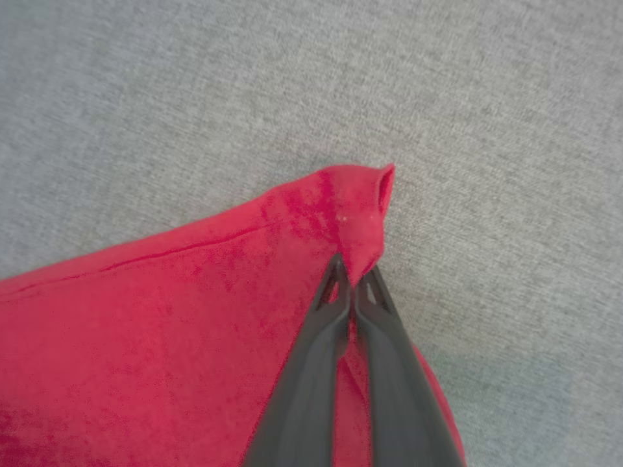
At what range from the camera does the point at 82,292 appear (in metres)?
0.12

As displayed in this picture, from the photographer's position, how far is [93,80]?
0.11 m

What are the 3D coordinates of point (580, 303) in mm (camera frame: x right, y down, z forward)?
(95, 25, 103)

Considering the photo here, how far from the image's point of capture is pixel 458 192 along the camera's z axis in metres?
0.10

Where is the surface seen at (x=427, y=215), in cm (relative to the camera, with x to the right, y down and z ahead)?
(4.0, -0.6, 10.6)

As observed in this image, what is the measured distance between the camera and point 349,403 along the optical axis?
10.5cm

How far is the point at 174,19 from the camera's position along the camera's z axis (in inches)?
4.34

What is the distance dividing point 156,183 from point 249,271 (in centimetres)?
4.4

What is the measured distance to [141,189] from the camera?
0.12 m

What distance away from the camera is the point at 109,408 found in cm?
11.7

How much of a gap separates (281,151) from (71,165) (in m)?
0.07

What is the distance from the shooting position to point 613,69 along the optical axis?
0.323 ft

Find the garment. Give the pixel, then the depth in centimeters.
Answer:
[184,311], 11.4 centimeters

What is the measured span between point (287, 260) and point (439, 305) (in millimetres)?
55

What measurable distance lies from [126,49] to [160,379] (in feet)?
0.38
